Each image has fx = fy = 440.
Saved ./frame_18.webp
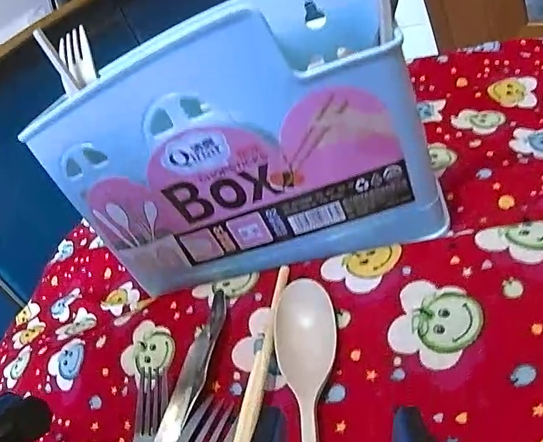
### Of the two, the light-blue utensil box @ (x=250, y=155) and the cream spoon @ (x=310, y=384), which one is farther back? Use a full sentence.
Seen from the camera, of the light-blue utensil box @ (x=250, y=155) and the cream spoon @ (x=310, y=384) the further one is the light-blue utensil box.

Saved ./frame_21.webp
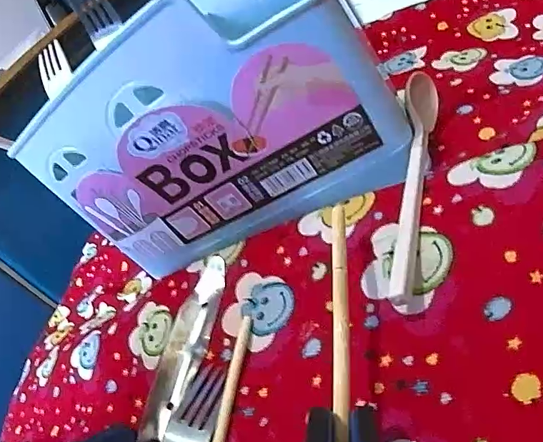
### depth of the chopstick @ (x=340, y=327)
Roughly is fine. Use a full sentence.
Along the camera's viewing axis, the chopstick @ (x=340, y=327) is 14 cm out.

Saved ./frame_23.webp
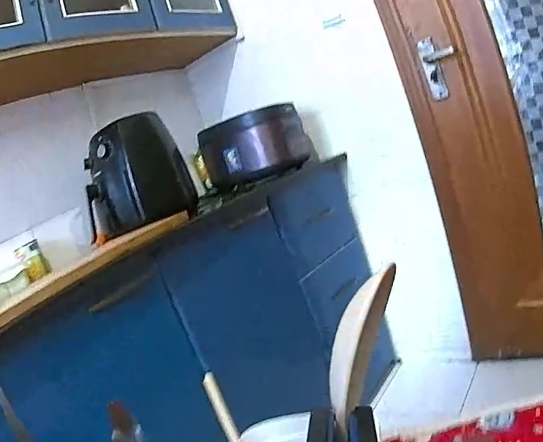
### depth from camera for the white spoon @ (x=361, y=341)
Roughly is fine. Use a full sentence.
Seen from the camera, the white spoon @ (x=361, y=341) lies at a depth of 12 cm.

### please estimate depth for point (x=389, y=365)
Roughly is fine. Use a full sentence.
Measured from the camera, point (x=389, y=365) is 147 cm away.

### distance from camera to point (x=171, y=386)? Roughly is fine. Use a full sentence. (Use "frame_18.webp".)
Point (x=171, y=386) has a depth from the camera of 20 cm.

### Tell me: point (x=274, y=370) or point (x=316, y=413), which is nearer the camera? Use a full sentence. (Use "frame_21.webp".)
Of point (x=274, y=370) and point (x=316, y=413), the shallower in depth is point (x=316, y=413).

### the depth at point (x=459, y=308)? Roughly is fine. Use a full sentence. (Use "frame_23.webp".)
The picture puts point (x=459, y=308) at a depth of 134 cm.

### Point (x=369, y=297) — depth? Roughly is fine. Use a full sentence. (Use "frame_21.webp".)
Measured from the camera, point (x=369, y=297) is 16 cm away.

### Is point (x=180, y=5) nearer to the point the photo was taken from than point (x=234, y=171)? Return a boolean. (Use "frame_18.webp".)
False

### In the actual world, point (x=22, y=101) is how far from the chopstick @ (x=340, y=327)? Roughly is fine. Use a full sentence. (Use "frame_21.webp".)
distance from point (x=22, y=101) to the chopstick @ (x=340, y=327) is roughly 70 cm

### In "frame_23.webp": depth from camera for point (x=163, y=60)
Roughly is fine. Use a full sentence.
Seen from the camera, point (x=163, y=60) lies at a depth of 146 cm.

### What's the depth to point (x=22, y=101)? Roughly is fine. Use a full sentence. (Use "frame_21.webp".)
Relative to the camera, point (x=22, y=101) sits at a depth of 63 cm.

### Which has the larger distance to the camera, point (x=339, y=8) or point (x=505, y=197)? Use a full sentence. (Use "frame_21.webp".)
Measured from the camera, the farther of point (x=339, y=8) and point (x=505, y=197) is point (x=339, y=8).

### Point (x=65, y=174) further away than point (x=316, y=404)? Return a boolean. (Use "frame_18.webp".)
True

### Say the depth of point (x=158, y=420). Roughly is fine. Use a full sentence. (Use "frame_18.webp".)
The depth of point (x=158, y=420) is 19 cm.

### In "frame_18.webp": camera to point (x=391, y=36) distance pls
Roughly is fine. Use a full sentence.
Relative to the camera, point (x=391, y=36) sits at a depth of 18 cm.

